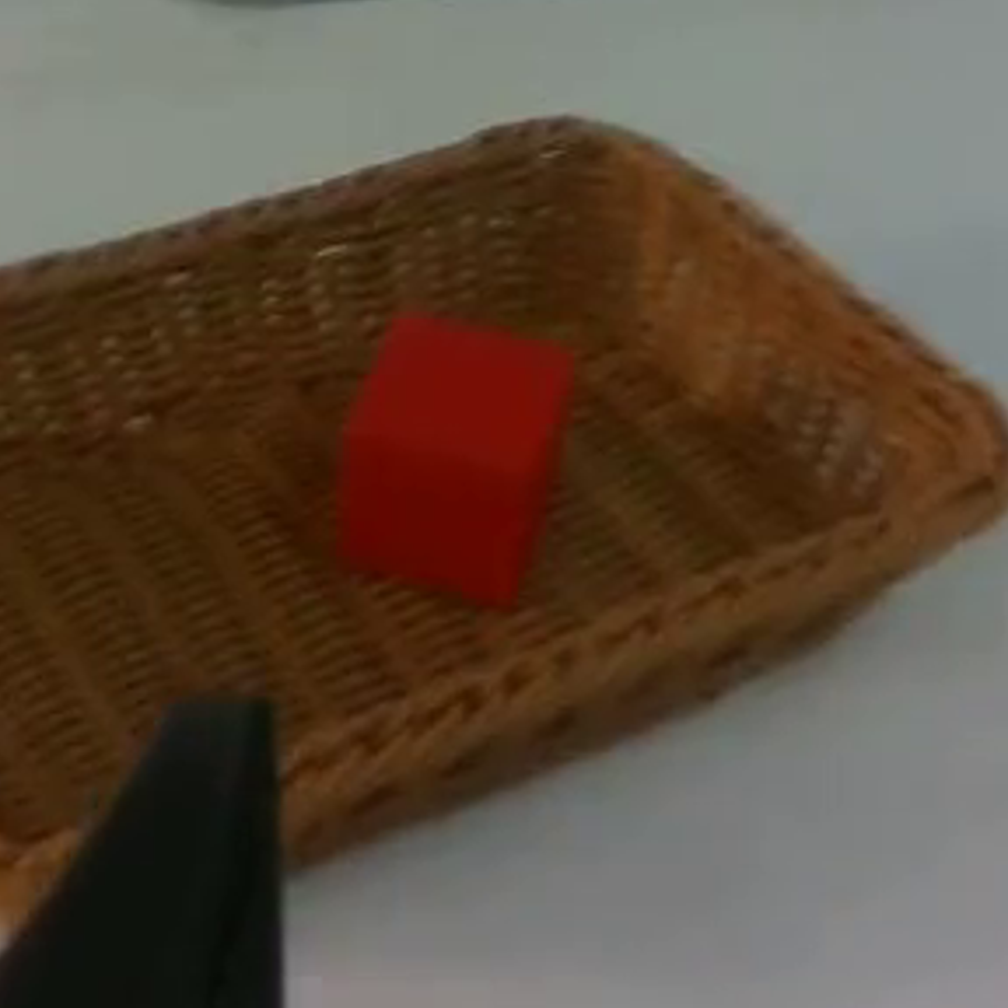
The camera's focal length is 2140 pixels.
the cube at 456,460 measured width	5.1 cm
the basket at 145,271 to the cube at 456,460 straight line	11.3 cm
